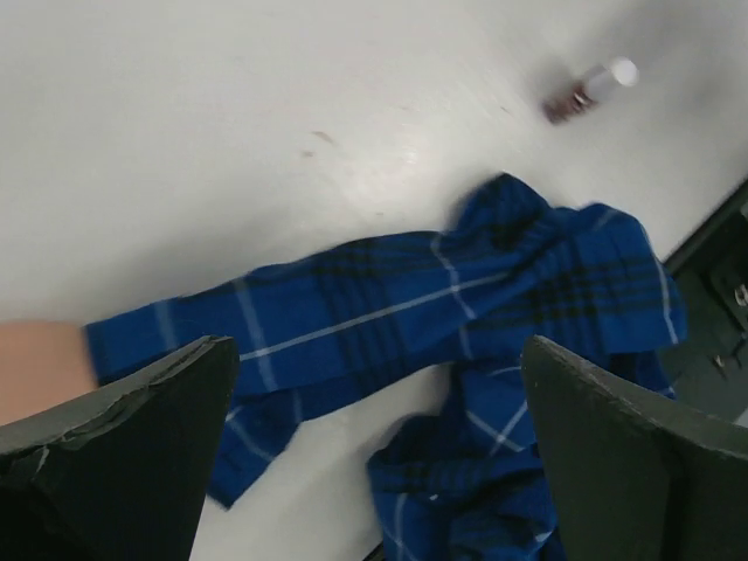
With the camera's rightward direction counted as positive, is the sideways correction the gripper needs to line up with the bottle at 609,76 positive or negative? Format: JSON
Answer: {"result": "positive"}
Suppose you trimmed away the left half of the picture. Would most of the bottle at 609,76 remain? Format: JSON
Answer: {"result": "yes"}
